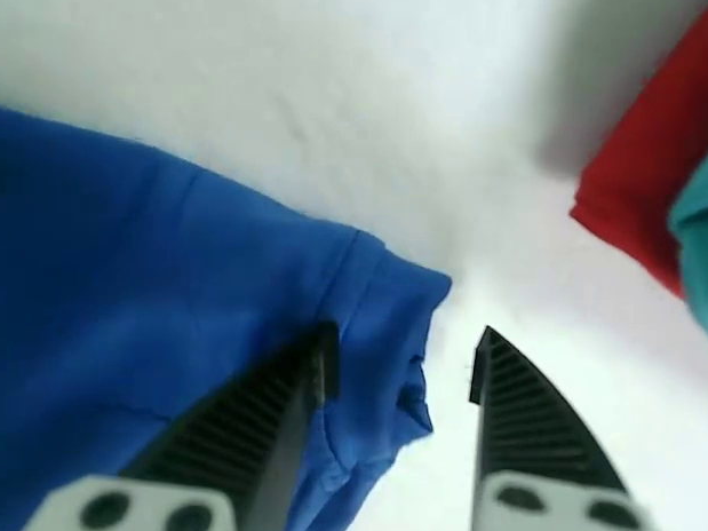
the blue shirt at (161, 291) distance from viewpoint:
13.0 cm
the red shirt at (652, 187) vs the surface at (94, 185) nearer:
the red shirt at (652, 187)
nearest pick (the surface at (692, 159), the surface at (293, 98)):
the surface at (692, 159)
